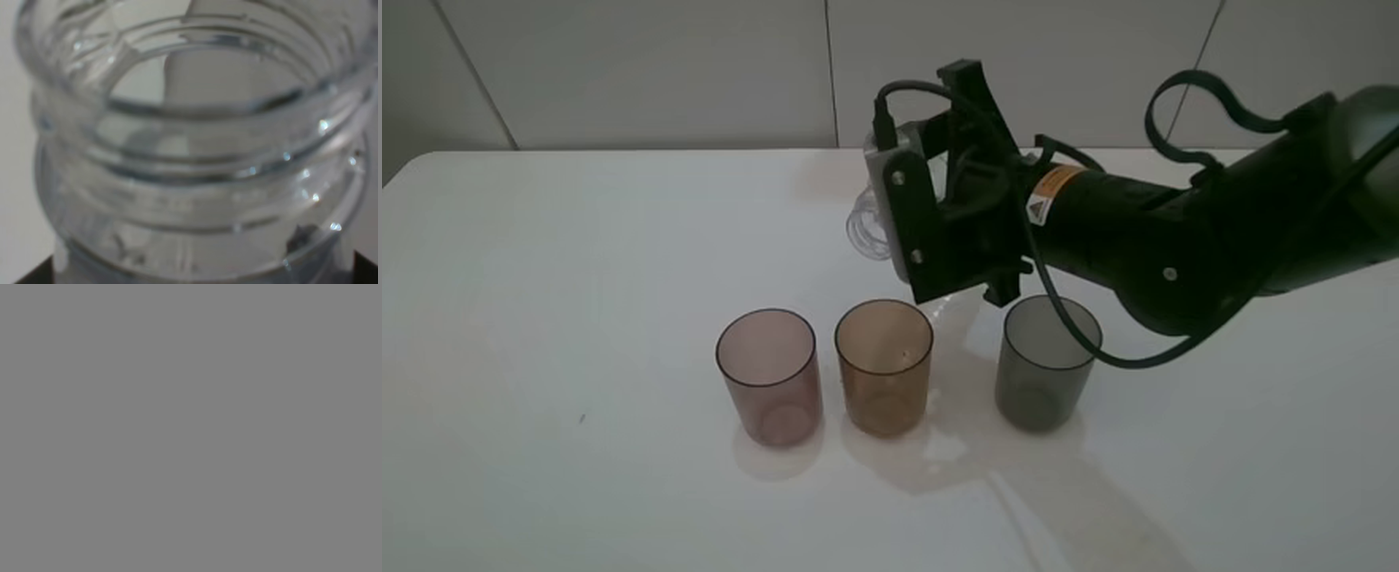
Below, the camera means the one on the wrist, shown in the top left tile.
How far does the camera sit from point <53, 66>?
25.6 centimetres
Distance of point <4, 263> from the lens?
26.1 centimetres
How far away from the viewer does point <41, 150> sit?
26.2 centimetres
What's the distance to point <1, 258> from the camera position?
25.9 centimetres
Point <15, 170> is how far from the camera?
25.3 centimetres
